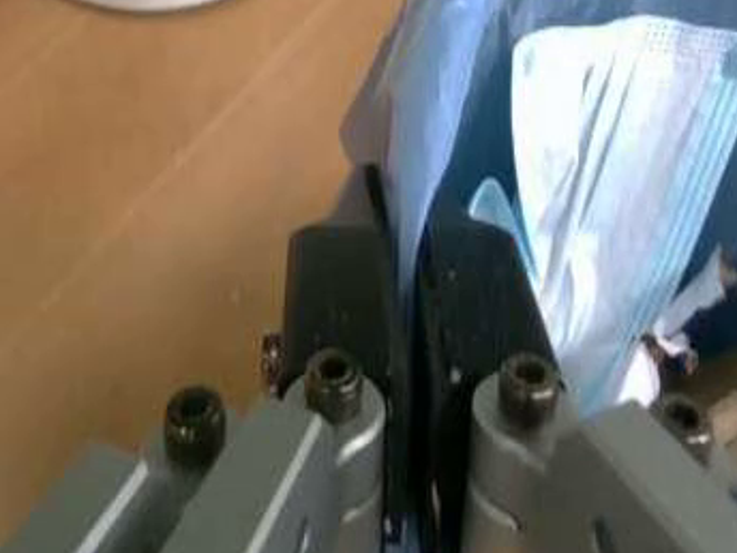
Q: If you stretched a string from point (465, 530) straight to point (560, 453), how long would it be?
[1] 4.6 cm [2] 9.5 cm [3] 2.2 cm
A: [3]
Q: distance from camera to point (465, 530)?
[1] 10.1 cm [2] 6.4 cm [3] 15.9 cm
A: [1]
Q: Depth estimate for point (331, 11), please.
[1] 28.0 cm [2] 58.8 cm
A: [2]
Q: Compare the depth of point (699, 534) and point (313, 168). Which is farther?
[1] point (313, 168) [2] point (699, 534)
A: [1]
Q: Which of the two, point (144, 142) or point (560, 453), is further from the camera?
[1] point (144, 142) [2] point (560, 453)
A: [1]
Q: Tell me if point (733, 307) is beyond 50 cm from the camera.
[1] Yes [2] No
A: [2]
